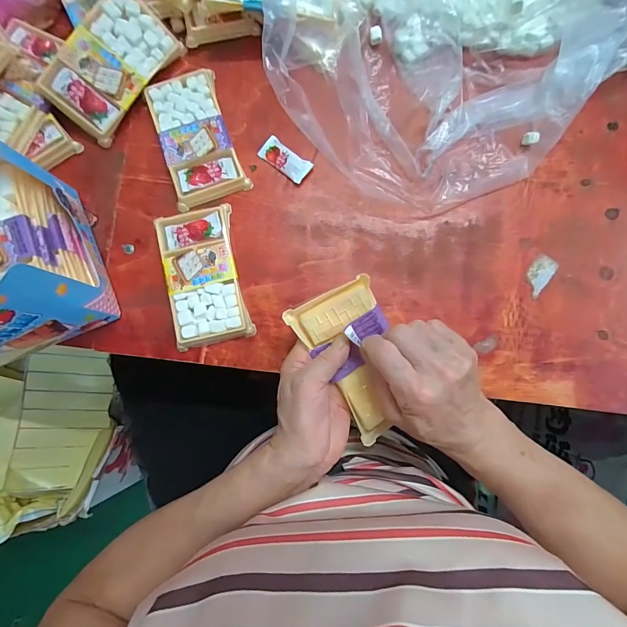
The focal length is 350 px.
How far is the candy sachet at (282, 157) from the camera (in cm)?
36.5
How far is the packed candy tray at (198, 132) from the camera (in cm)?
36.5
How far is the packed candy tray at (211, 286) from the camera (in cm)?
35.4
